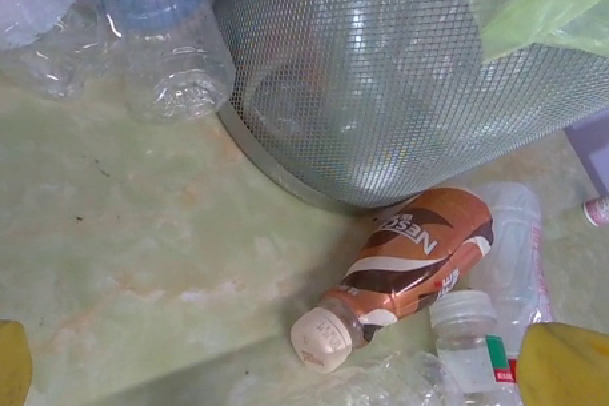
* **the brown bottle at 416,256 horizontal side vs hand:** right
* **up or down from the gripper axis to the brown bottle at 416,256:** down
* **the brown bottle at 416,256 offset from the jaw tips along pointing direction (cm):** 17.6
